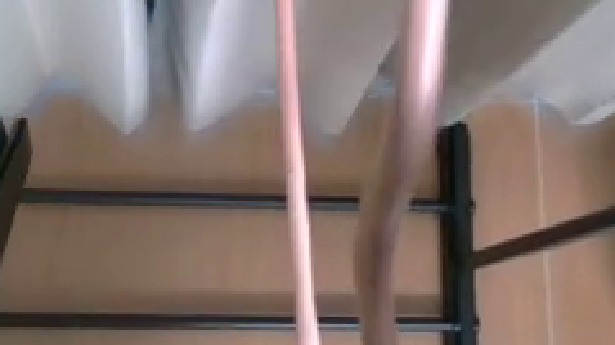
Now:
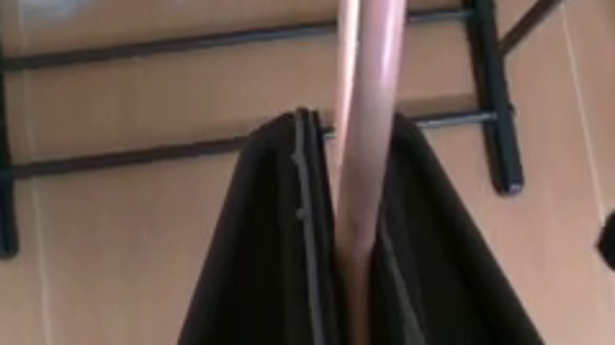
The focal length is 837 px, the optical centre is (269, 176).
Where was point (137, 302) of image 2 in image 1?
out of view
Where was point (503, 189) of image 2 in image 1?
out of view
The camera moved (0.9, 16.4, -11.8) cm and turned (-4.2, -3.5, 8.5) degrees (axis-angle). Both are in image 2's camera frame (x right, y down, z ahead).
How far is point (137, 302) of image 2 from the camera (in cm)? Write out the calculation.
In image 1: out of view, so can't triangulate
Estimated depth ~ 117.2 cm
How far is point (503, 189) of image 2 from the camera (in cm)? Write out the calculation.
In image 1: out of view, so can't triangulate
Estimated depth ~ 120.6 cm
